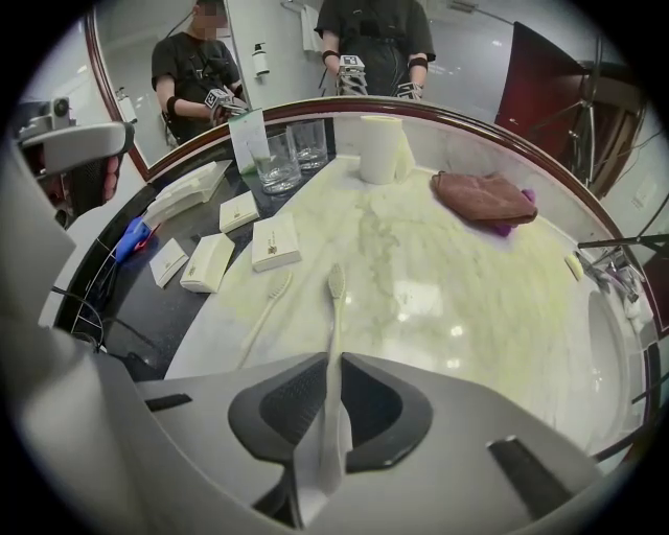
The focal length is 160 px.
> The green-edged card — depth? A rough figure will do. Say it as you would aloud.
twenty-eight centimetres
> Need depth of the toothbrush at (335, 335) from the camera. A rough figure will do. Say it as you would aloud.
twelve centimetres
> Which sits in front relative to the camera, the point at (432, 185) or the point at (369, 324)?
the point at (369, 324)
> marble counter visible? (yes/no)
yes
